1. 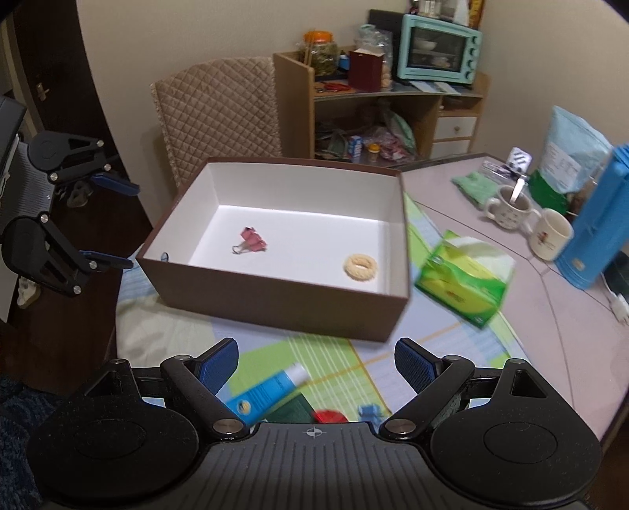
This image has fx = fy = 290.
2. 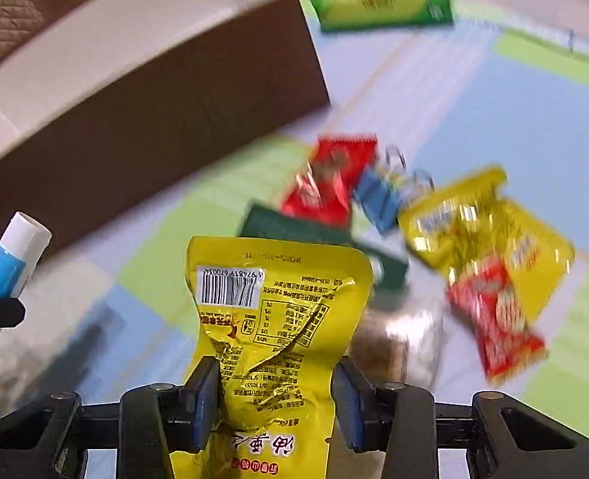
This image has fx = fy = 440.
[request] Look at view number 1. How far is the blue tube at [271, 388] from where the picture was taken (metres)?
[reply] About 0.330 metres
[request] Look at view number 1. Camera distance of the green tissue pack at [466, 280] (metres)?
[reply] About 0.374 metres
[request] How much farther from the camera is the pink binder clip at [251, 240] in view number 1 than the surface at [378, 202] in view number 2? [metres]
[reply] 0.175 metres
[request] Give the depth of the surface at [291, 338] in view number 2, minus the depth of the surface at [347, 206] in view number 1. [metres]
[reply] -0.382 metres
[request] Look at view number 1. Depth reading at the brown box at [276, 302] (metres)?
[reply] About 0.346 metres
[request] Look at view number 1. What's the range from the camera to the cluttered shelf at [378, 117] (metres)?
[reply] About 1.261 metres
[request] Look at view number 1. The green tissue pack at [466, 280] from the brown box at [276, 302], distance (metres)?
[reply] About 0.263 metres
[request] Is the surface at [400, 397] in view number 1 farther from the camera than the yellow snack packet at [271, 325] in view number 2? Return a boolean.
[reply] True
